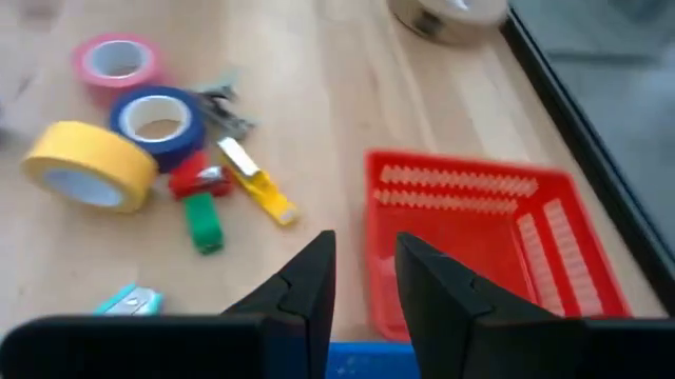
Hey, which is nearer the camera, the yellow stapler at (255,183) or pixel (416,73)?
yellow stapler at (255,183)
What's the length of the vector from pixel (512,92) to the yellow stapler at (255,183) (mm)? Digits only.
298
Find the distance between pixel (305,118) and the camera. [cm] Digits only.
29.5
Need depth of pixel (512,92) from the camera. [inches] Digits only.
14.6
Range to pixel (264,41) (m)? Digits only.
0.335
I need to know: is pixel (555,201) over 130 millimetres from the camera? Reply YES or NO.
YES
